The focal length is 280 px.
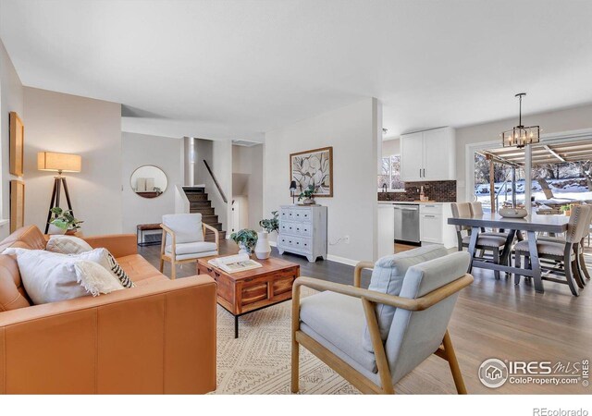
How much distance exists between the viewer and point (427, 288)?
1072 millimetres

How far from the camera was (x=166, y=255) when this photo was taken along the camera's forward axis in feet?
11.5

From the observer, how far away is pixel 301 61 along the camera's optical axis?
114 inches

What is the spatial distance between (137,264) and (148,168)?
15.9ft

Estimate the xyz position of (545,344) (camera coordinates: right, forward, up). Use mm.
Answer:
(1739, 1964, -952)

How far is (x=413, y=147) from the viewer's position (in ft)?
19.8

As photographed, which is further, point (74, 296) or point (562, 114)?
point (562, 114)

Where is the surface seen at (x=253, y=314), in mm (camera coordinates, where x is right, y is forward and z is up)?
(-381, 2549, -967)

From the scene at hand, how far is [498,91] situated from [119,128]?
209 inches

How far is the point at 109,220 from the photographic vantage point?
418 centimetres

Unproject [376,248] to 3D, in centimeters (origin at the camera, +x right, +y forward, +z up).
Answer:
(117, 411, -59)

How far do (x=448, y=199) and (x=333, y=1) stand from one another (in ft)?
16.2

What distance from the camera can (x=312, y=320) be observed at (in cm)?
143

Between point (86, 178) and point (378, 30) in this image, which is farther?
point (86, 178)

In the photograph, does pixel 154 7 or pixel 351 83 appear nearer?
pixel 154 7

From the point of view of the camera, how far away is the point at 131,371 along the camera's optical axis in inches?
43.8

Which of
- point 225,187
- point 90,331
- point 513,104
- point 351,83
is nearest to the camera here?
point 90,331

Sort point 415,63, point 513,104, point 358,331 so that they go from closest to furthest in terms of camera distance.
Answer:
point 358,331, point 415,63, point 513,104

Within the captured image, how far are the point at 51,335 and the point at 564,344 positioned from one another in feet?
9.64

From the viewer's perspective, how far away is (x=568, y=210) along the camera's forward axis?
4.41 meters

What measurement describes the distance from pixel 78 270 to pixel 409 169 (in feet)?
20.0

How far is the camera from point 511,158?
509 centimetres

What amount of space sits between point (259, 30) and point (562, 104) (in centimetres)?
464
